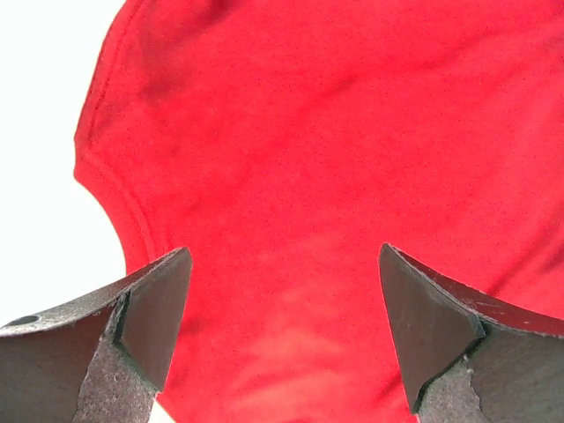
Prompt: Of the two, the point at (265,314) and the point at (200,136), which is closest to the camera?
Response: The point at (200,136).

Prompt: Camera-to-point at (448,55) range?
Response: 0.290 m.

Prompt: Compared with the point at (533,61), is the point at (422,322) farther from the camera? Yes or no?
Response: No.

